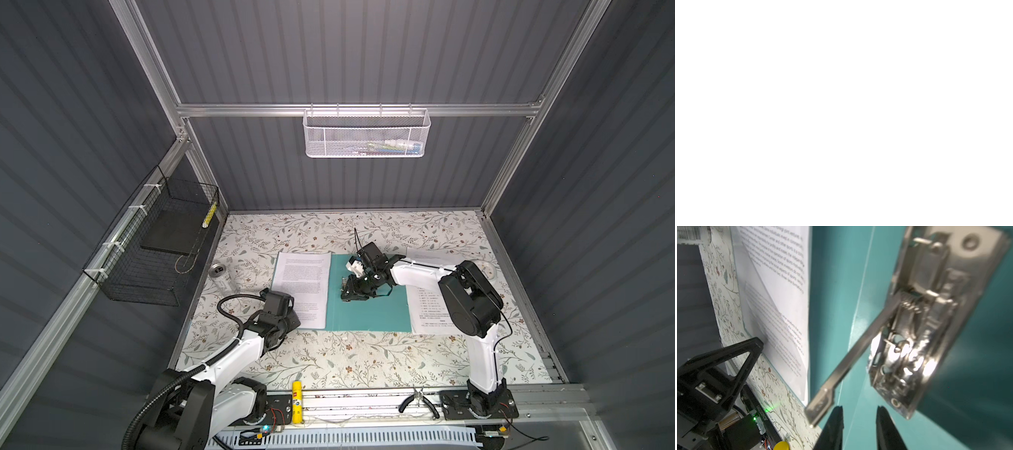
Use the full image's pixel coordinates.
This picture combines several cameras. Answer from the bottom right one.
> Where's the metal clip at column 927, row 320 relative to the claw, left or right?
right
